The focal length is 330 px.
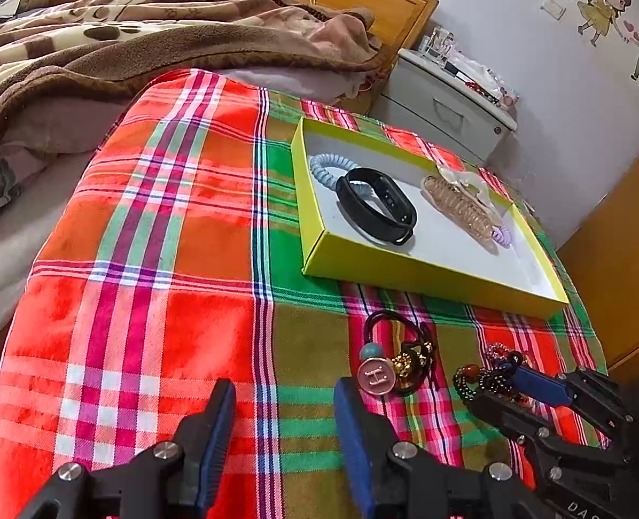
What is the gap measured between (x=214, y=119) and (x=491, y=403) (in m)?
0.296

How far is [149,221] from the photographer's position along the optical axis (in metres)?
0.170

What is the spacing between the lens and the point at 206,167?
0.221m

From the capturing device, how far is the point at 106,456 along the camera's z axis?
0.289ft

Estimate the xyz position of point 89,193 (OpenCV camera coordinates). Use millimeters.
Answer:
(-141, -46, 166)

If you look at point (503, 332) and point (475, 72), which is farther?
point (475, 72)

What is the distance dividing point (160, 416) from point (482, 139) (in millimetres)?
1028

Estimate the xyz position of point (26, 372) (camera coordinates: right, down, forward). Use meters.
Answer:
(-0.125, 0.044, 0.092)

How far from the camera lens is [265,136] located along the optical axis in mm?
283

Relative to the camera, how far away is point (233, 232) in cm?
18.9

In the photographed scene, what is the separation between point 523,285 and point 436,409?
0.698ft

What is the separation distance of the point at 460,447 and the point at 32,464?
0.212 m

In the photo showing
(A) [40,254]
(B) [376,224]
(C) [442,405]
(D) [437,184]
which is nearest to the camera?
(A) [40,254]

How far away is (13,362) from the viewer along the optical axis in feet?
0.302

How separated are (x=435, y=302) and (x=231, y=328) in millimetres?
145

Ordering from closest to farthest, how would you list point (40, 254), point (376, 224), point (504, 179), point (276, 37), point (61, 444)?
point (61, 444) < point (40, 254) < point (376, 224) < point (276, 37) < point (504, 179)

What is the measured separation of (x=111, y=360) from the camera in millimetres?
114

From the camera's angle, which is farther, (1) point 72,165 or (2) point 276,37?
(2) point 276,37

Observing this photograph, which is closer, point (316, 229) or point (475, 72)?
point (316, 229)

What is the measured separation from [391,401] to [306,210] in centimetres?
12.1

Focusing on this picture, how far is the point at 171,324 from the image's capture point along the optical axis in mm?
136

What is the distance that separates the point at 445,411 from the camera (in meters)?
0.167

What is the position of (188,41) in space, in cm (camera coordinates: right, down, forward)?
(-18.6, -34.7, 39.9)
